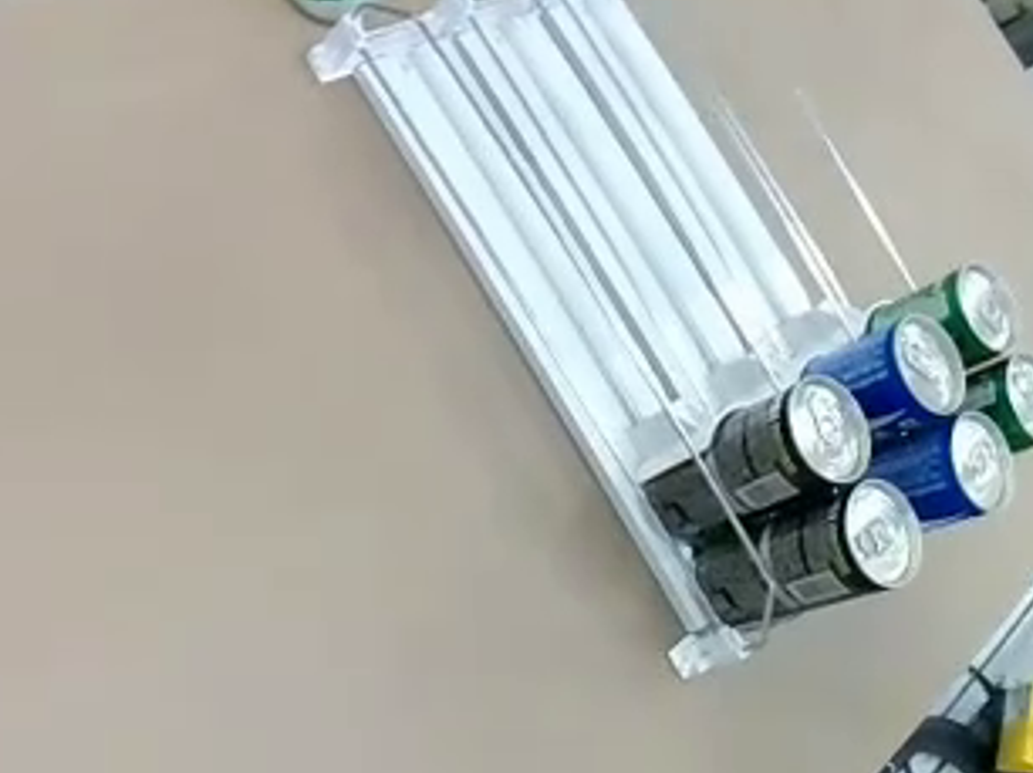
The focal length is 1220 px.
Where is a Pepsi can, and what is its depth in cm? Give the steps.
Location: (950, 464)
Edges: (927, 430), (965, 517)
Apparent span = sqrt((965 - 927)^2 + (517 - 430)^2) = 95 px
Actual span ≈ 4.7 cm
Distance from the camera = focal length * actual span / apparent span = 1220 * 4.7 / 95 = 60.4 cm
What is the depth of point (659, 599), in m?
0.633
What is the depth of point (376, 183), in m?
0.602
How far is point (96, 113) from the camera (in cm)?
53.2
